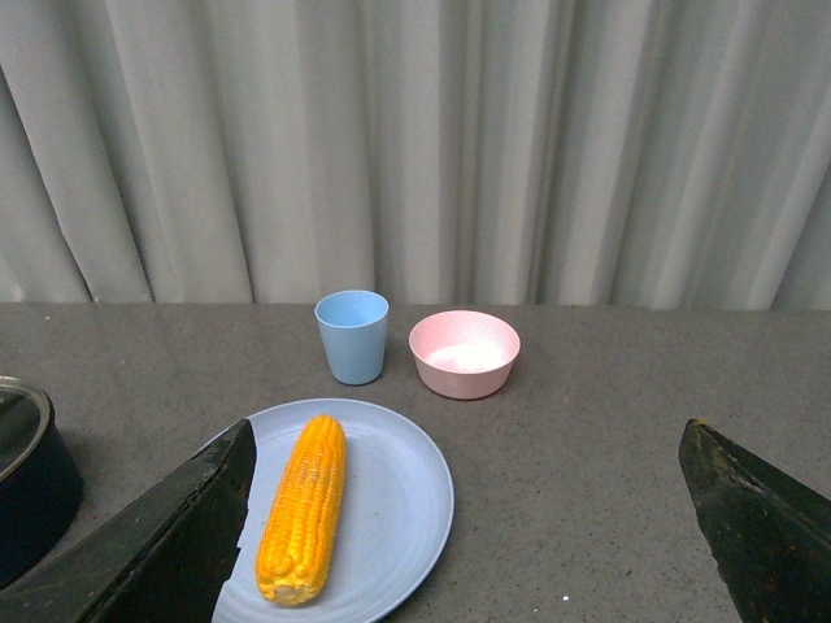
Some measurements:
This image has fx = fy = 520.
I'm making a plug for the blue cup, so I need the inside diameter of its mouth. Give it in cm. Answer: 7.1
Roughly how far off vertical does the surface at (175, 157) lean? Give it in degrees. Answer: 5
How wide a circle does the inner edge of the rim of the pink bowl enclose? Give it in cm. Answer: 11.1
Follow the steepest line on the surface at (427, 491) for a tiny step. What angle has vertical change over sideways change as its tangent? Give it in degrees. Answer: 29
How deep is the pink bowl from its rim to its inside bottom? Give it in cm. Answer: 4.1
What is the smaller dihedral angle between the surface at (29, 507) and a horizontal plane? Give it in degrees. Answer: 85
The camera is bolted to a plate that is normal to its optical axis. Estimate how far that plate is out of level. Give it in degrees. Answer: 60
